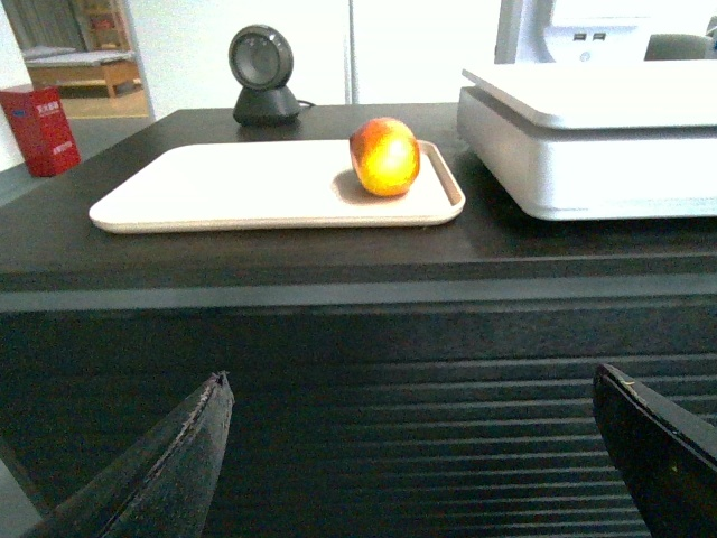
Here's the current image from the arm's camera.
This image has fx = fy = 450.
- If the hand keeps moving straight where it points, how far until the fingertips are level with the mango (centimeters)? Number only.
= 30.0
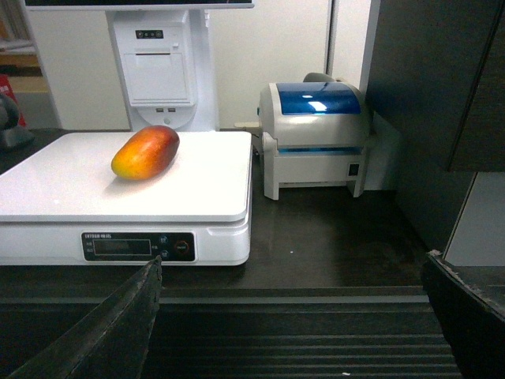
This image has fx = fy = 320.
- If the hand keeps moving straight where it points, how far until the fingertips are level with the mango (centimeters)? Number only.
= 30.1
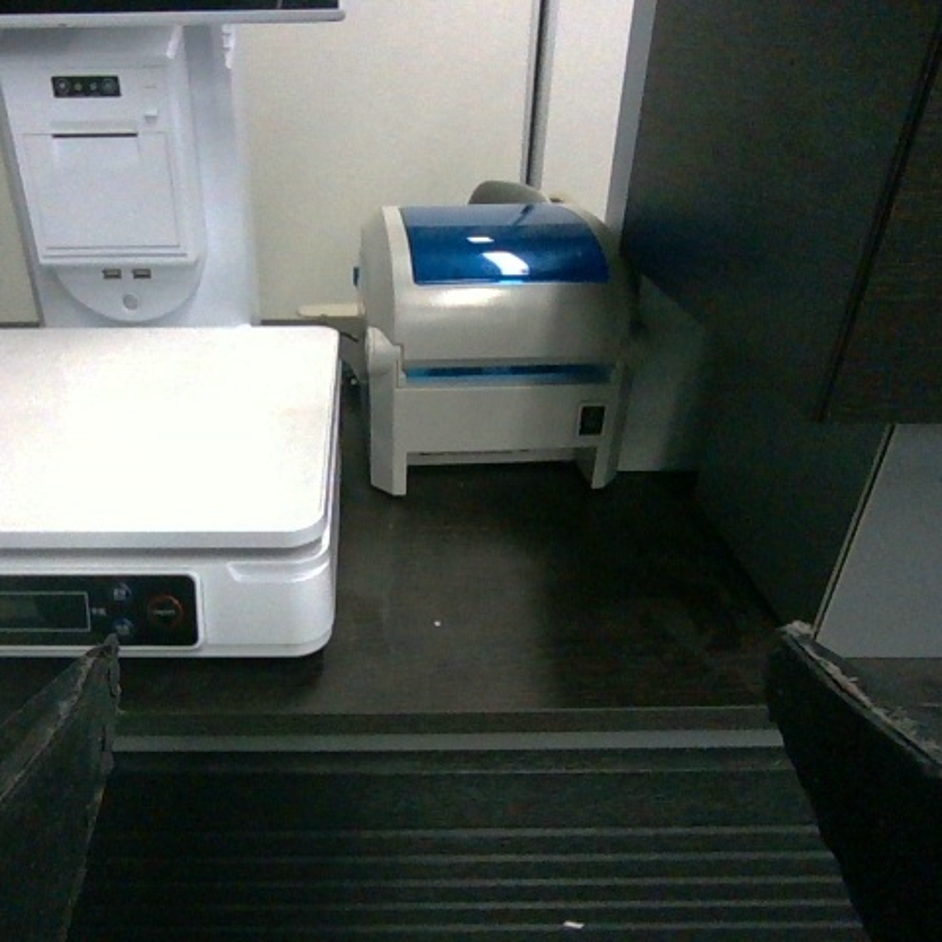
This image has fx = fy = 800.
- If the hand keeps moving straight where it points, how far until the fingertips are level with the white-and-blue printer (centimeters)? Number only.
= 40.4
